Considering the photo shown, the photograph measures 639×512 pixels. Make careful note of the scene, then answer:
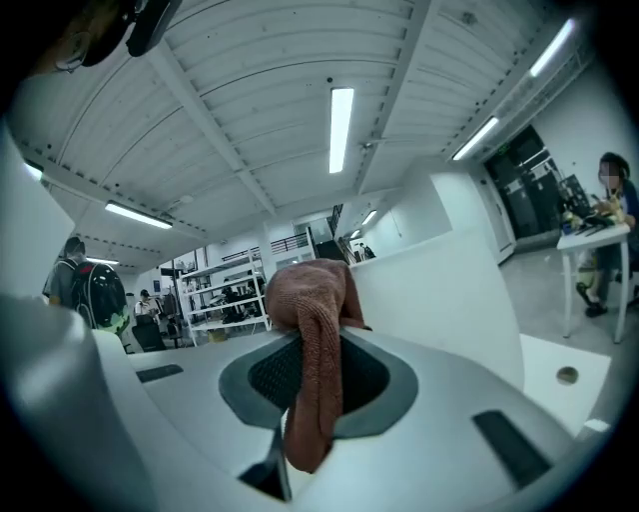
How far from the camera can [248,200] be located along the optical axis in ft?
9.207

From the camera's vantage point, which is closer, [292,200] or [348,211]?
[292,200]

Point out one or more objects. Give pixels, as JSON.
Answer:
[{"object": "cloth", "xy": [313, 309]}]

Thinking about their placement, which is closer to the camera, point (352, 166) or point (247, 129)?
point (247, 129)

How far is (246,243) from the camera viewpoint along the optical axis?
5.502 meters

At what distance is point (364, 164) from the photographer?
2543 mm

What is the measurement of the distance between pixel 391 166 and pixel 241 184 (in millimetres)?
3017

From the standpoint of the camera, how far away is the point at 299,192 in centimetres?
309.9

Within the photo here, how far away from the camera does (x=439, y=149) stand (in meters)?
2.362

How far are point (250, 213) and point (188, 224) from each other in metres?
1.466

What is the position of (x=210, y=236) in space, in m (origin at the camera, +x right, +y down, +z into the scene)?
(-2.797, -0.392, 3.327)

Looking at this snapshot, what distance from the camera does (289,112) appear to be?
1.333m

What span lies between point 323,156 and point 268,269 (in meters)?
2.454

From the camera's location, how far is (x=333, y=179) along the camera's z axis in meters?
2.951

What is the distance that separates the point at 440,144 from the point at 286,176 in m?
3.236

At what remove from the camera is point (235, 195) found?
251.5 cm

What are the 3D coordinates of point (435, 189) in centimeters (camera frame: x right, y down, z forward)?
(231.1, -124.8, 245.1)

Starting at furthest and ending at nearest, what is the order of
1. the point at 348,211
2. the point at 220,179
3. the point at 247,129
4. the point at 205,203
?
the point at 348,211, the point at 205,203, the point at 220,179, the point at 247,129
